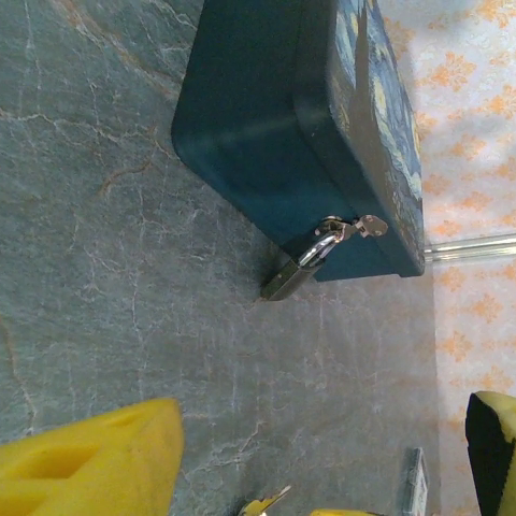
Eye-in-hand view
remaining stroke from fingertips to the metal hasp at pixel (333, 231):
13.6 cm
